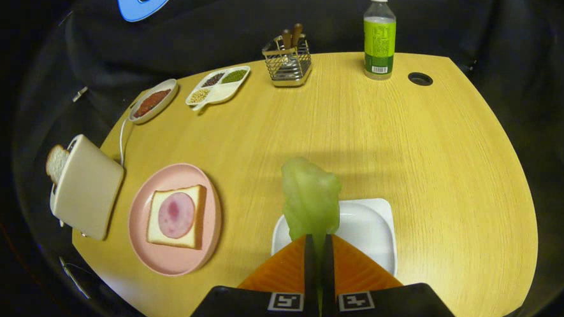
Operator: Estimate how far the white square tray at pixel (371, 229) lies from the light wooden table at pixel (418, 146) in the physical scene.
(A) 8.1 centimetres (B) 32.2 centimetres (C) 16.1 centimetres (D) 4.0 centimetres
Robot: C
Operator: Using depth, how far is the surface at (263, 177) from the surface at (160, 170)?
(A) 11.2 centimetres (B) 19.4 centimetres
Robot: B
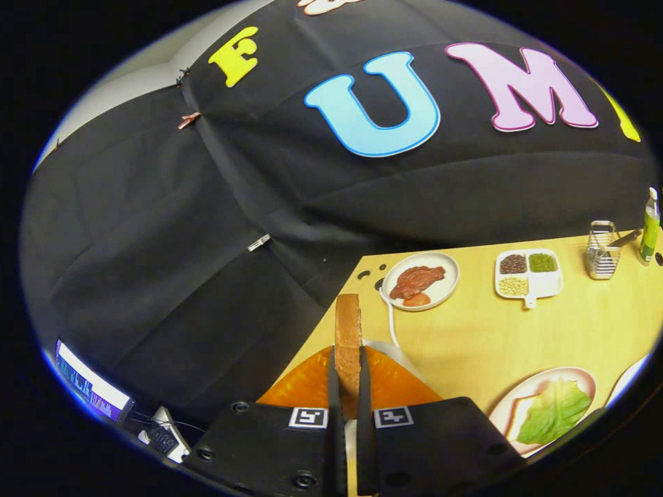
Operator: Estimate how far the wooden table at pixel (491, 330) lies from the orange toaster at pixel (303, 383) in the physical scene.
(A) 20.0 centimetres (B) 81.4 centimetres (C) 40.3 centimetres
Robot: C
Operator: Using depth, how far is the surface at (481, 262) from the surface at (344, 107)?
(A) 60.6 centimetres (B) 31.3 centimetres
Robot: A
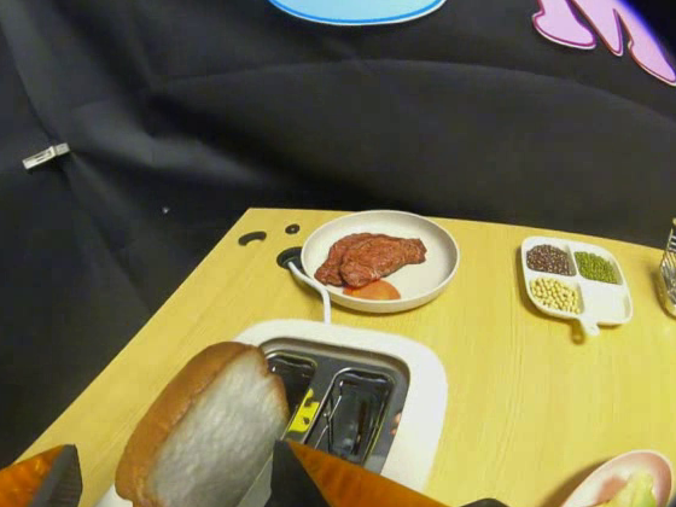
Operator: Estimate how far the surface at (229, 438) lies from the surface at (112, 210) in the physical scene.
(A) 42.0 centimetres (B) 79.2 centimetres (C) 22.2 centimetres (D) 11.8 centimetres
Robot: B
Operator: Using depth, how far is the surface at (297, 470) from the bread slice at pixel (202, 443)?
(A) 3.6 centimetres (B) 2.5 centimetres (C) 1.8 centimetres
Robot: A
